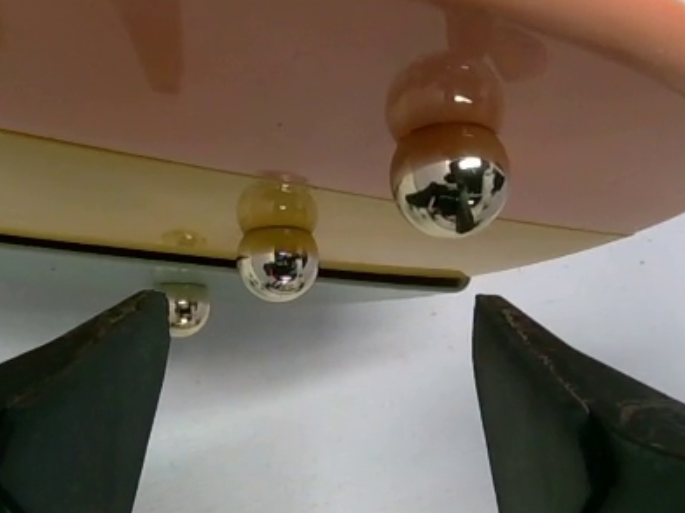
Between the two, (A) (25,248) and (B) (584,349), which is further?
(B) (584,349)

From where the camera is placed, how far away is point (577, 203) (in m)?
0.169

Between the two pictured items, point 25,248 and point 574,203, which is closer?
point 574,203

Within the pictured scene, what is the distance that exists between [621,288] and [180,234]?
378mm

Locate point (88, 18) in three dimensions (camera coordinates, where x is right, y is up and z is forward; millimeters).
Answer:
(-34, 32, 91)

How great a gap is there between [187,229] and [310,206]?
0.041 meters

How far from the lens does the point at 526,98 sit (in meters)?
0.113

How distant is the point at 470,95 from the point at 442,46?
0.016 metres

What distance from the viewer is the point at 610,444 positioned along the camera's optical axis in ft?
0.240

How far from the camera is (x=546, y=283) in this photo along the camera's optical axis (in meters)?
0.445

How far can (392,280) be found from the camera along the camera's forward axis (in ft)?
0.829

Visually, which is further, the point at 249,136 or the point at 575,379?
the point at 249,136

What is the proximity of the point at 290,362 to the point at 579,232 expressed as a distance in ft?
0.596

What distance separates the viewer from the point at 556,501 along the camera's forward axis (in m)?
0.091

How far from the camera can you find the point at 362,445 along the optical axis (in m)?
0.354

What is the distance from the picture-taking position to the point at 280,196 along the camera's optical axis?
161 mm

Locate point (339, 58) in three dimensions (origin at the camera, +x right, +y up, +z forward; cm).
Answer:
(0.0, 3.0, 10.1)
